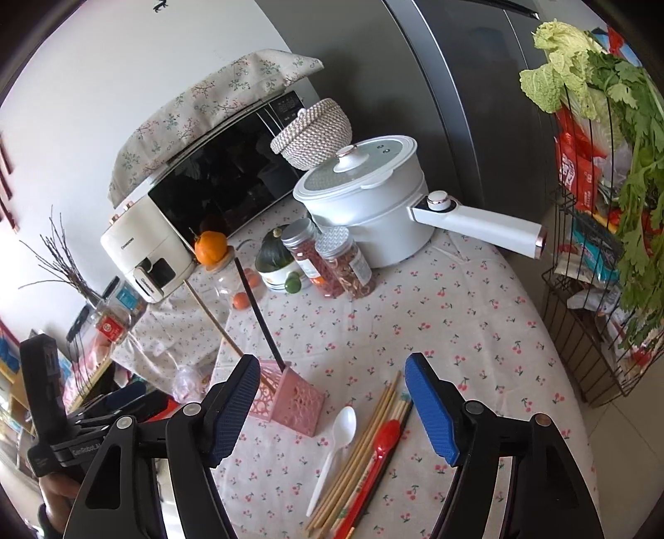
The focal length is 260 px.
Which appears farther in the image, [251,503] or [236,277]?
[236,277]

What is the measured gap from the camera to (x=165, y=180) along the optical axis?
0.470 m

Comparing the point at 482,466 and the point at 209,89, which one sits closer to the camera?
the point at 482,466

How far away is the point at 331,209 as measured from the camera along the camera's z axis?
14.66 inches

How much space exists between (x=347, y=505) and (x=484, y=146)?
0.669 metres

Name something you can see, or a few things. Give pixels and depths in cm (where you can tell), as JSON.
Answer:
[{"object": "black chopstick", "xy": [257, 311]}, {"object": "red spoon", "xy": [387, 437], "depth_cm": 25.6}, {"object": "pink perforated holder", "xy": [285, 399], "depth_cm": 27.4}, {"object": "wooden chopstick", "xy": [215, 323]}, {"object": "white plastic spoon", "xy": [338, 444], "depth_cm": 28.2}]

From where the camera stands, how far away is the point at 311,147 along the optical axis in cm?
42.2

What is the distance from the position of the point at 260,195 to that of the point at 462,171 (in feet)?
1.624

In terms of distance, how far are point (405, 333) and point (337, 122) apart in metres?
0.397

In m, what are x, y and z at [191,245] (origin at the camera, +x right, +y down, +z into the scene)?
(-0.368, -0.121, 0.582)

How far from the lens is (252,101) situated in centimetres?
44.5

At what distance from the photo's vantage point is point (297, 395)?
11.63 inches

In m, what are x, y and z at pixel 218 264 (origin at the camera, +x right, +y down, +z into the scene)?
(-0.251, -0.060, 0.516)

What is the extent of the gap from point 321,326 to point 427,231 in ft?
0.825

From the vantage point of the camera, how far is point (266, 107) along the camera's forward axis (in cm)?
48.1

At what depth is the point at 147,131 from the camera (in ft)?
1.233

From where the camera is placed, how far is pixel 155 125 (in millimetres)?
377

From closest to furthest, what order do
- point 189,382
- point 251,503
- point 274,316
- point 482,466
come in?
point 482,466
point 251,503
point 274,316
point 189,382
